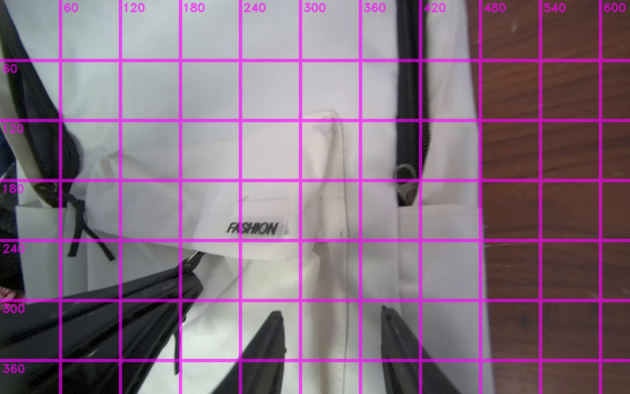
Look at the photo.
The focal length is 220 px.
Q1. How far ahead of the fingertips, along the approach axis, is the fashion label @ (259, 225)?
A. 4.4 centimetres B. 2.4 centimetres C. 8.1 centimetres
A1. A

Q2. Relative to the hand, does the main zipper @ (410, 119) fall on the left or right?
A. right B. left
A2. A

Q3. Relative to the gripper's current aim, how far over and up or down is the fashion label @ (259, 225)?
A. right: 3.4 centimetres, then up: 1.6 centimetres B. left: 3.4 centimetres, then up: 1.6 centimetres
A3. B

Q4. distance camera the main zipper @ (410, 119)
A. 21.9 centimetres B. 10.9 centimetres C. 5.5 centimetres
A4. B

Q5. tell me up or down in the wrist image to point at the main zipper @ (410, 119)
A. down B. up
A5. B

